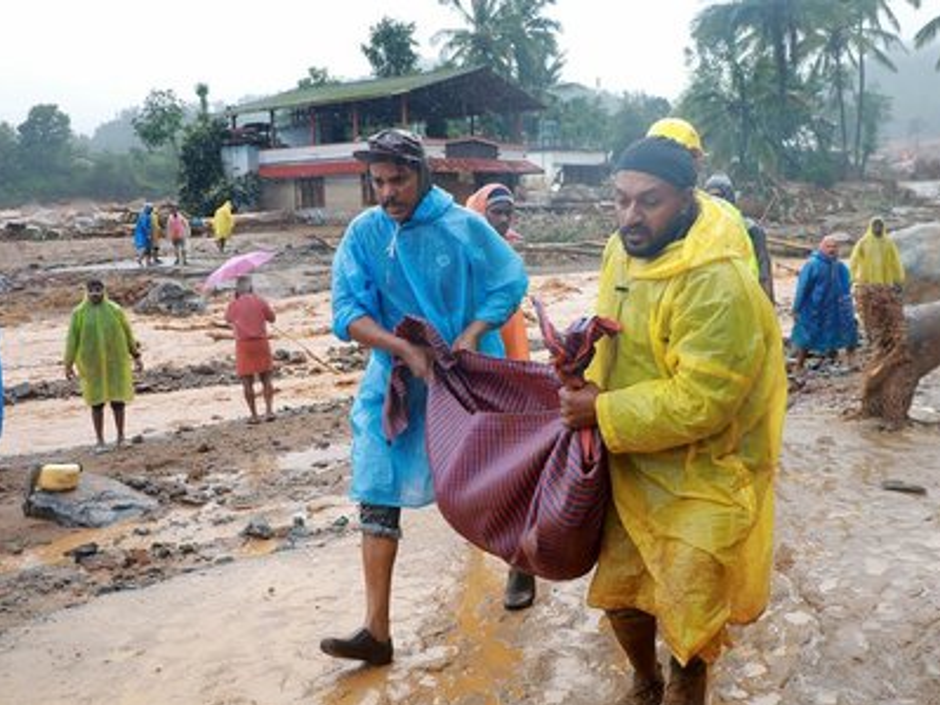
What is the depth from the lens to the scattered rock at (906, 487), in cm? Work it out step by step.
Opposite edges: (880, 483), (927, 491)
True size parallel to the image plane ≈ 24.0 cm
Size in the image = √((927 − 880)² + (491 − 483)²) = 48 px
Focal length ≈ 960 px
Distance = focal length × true size / size in the image = 960 × 24.0 / 48 = 480.0 cm
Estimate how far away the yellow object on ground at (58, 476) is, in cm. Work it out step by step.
Opposite edges: (35, 477), (80, 477)
True size parallel to the image plane ≈ 28.0 cm
Size in the image = 80 − 35 = 45 px
Distance = focal length × true size / size in the image = 960 × 28.0 / 45 = 597.3 cm
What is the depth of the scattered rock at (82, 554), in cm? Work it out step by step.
Opposite edges: (70, 558), (98, 544)
True size parallel to the image plane ≈ 15.9 cm
Size in the image = √((98 − 70)² + (558 − 544)²) = 31 px
Distance = focal length × true size / size in the image = 960 × 15.9 / 31 = 492.4 cm
